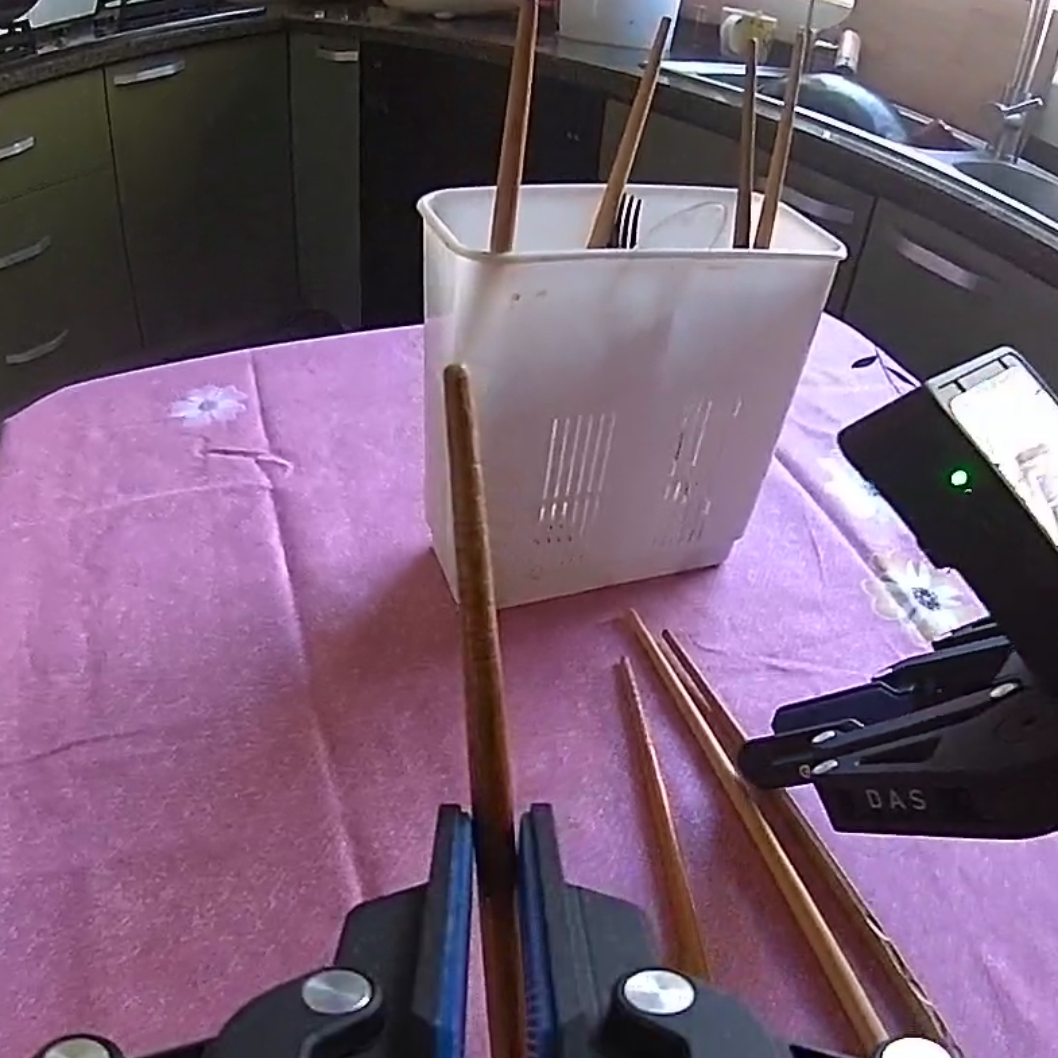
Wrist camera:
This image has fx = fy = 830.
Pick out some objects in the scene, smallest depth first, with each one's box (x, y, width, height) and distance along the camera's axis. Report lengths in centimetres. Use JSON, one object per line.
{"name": "white plastic bucket", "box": [419, 185, 427, 421], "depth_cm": 27.5}
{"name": "stainless steel sink", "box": [667, 61, 314, 93], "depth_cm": 86.7}

